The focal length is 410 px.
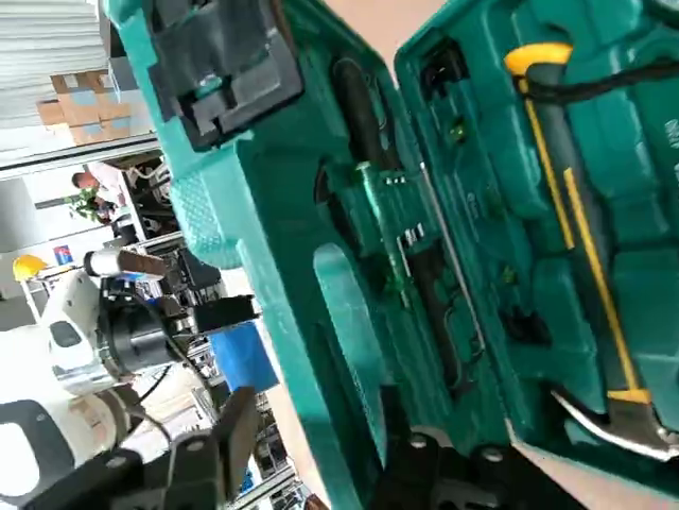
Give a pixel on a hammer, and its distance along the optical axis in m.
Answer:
(573, 213), 0.257 m

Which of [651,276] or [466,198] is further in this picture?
[466,198]

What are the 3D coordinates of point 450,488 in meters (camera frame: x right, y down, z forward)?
(0.025, 0.054, 0.094)

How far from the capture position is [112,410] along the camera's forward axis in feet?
1.386

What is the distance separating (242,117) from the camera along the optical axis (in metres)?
0.122

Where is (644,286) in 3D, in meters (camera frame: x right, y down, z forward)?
(0.174, 0.017, 0.233)

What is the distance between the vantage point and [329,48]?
209 mm

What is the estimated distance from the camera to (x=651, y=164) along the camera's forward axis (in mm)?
213

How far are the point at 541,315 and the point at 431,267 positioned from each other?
0.120 m

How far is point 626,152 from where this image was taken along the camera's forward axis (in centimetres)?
22.2

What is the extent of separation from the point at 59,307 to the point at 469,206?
1.228 feet

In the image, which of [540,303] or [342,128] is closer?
[342,128]

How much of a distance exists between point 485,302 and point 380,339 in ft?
0.676

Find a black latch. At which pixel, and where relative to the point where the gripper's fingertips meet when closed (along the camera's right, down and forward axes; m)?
(219,60), offset (-0.027, -0.112, -0.036)

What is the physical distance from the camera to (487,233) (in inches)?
12.78

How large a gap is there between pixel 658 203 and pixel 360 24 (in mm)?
314

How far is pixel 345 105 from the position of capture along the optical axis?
0.673ft

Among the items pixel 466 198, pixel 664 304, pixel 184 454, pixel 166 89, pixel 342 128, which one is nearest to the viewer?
pixel 184 454

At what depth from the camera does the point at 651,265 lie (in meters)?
0.227
